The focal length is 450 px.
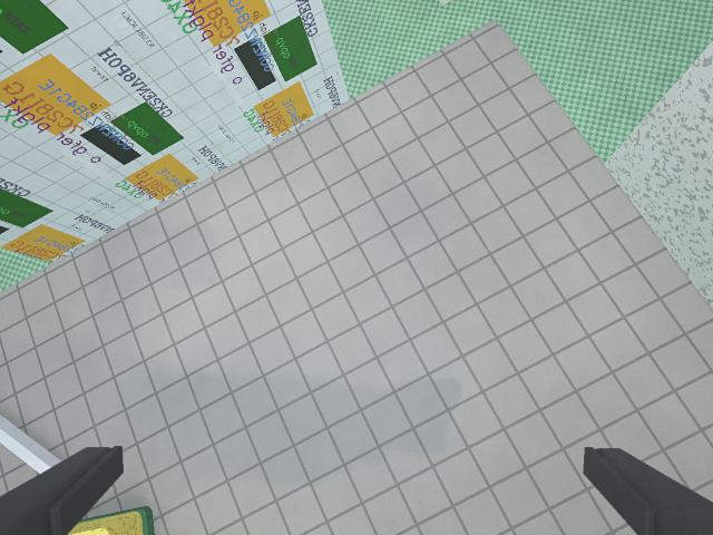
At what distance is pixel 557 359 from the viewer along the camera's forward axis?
16.5 cm

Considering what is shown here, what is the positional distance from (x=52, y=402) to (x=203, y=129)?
60.0cm

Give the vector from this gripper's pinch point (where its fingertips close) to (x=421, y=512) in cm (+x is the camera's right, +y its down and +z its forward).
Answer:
(2.4, 4.3, 5.7)

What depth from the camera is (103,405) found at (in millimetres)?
187

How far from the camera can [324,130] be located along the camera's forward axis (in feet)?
0.652

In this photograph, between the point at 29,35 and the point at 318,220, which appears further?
the point at 29,35

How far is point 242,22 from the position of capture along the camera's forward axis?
1.877ft

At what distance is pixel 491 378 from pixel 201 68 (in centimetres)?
59.5

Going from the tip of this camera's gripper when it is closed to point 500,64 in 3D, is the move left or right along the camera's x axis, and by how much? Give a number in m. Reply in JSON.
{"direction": "right", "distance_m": 0.062}

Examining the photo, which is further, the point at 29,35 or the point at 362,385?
the point at 29,35

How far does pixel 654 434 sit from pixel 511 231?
0.086m

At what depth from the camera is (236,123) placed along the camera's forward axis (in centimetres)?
73.4

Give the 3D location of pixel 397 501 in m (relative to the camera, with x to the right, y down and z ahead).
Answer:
(0.015, 0.084, 0.163)

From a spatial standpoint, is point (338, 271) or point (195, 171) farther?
point (195, 171)

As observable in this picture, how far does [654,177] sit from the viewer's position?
1.790ft

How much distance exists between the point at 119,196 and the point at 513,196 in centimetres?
74.7

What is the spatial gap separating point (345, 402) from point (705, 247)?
0.546 meters

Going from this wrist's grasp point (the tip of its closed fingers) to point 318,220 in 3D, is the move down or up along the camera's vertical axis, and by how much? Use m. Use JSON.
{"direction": "up", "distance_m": 0.064}

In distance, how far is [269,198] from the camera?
196 millimetres

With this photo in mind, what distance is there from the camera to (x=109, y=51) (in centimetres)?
52.3

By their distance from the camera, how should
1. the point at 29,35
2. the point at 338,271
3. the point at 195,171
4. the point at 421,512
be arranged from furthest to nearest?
the point at 195,171 > the point at 29,35 > the point at 338,271 > the point at 421,512

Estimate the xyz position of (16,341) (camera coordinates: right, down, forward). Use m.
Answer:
(-0.150, 0.033, 0.199)

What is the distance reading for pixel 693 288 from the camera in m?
0.163

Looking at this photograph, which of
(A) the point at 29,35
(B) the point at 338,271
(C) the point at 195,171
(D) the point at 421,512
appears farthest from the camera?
(C) the point at 195,171

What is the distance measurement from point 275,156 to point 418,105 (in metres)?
0.066

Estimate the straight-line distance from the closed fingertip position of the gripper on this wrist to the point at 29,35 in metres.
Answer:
0.571

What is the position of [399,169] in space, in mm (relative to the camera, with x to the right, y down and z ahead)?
(18, -41, 190)
